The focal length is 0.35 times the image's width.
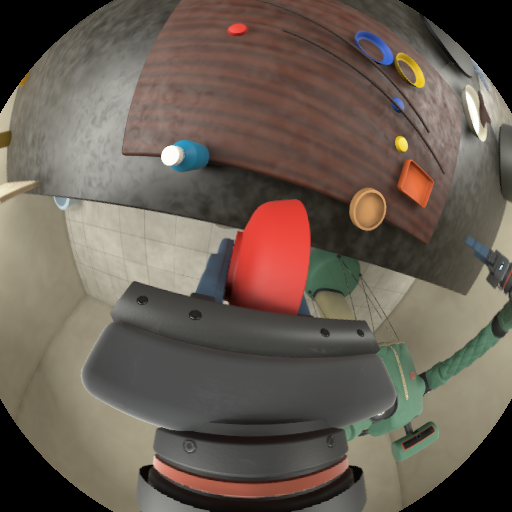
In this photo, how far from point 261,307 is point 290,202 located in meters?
0.06

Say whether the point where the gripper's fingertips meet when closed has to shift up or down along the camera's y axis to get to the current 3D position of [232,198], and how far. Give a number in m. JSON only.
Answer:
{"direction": "up", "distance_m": 0.126}

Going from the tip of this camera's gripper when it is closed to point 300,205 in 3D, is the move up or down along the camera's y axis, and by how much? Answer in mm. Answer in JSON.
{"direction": "up", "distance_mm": 26}

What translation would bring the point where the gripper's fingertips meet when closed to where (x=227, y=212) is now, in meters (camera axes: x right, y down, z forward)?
(-0.061, -0.097, 0.239)

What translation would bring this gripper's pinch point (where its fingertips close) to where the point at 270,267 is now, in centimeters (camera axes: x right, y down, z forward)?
(1.0, 0.7, -7.6)

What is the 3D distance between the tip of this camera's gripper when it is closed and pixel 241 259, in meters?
0.06

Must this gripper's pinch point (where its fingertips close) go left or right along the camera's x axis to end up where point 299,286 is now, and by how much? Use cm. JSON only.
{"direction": "right", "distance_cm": 2.2}

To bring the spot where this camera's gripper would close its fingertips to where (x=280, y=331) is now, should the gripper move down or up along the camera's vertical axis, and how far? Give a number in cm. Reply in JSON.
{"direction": "down", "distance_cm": 2.9}

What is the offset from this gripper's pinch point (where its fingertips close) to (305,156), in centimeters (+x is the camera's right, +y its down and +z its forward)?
(10.3, -19.7, 15.3)

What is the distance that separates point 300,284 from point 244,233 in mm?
51

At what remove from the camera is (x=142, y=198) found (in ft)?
1.19

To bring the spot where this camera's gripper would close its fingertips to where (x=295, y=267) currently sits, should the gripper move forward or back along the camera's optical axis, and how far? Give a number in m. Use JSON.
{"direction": "back", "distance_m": 0.078}

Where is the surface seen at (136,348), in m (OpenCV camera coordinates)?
(-0.034, 0.026, 0.037)

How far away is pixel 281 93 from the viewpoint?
23.8cm

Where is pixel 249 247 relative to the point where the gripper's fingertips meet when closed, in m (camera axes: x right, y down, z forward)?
(0.000, -0.003, -0.064)

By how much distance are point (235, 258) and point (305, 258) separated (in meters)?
0.04

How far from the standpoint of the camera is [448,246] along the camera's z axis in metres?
0.43

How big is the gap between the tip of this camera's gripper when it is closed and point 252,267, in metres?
0.07

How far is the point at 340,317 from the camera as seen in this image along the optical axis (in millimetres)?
1070

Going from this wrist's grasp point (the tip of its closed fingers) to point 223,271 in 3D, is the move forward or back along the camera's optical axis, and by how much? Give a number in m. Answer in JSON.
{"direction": "back", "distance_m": 0.049}
